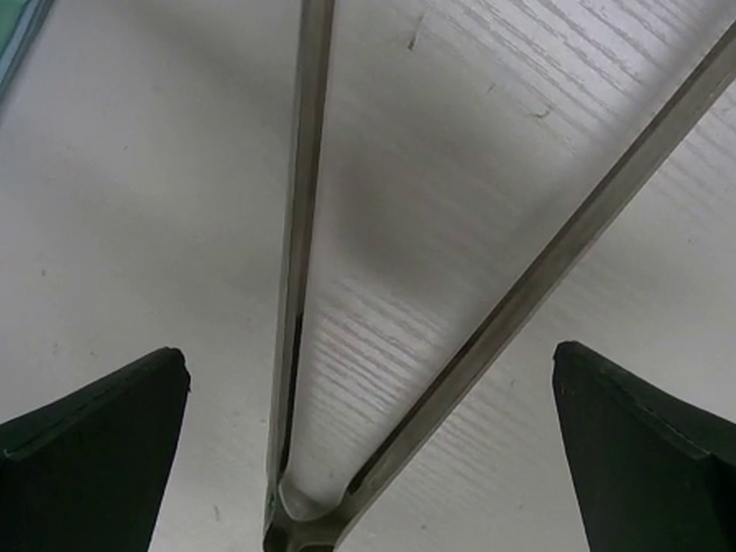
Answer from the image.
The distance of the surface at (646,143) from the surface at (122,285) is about 149 mm.
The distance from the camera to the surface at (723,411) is 178 mm.
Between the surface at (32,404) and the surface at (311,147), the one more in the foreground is the surface at (311,147).
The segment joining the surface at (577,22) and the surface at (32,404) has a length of 195 mm.
